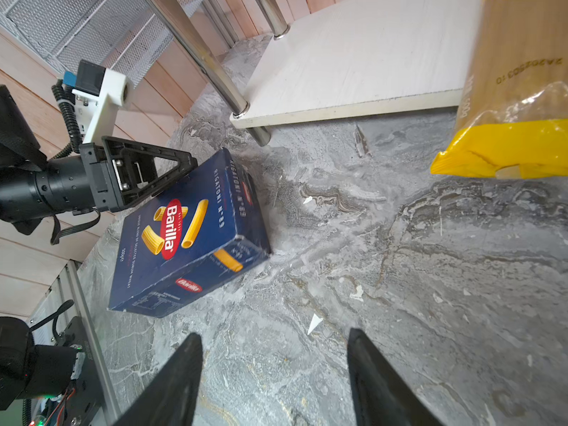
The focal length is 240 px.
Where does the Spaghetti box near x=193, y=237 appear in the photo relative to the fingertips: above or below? above
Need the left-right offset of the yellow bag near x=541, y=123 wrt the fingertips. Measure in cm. right 14.0 cm
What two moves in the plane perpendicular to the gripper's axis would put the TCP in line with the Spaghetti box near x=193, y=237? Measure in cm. left 8.1 cm / down 5.6 cm
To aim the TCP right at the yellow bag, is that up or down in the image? up
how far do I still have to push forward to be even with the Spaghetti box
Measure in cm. ~15.9 cm
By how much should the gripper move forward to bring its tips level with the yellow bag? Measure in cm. ~6.3 cm
